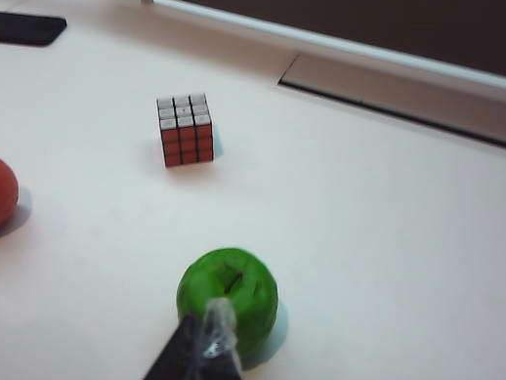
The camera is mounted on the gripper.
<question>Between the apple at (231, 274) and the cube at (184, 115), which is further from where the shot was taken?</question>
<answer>The cube.</answer>
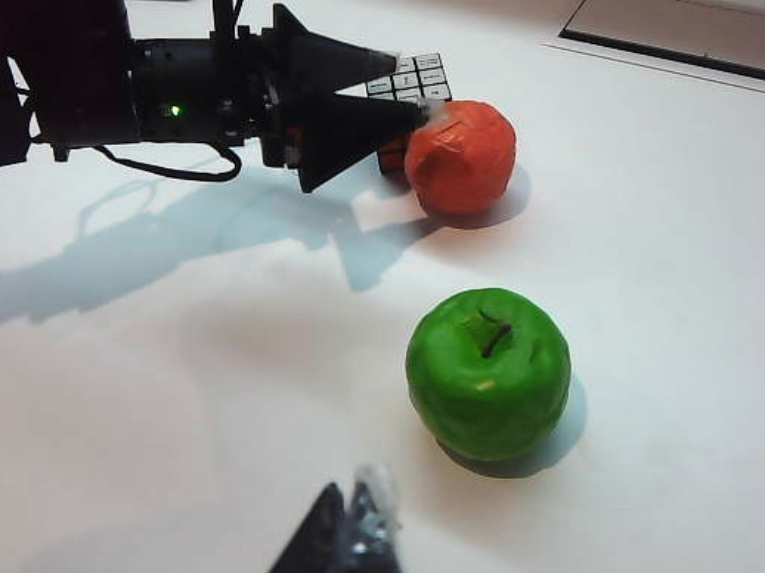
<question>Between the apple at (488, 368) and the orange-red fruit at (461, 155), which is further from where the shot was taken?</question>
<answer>The orange-red fruit.</answer>
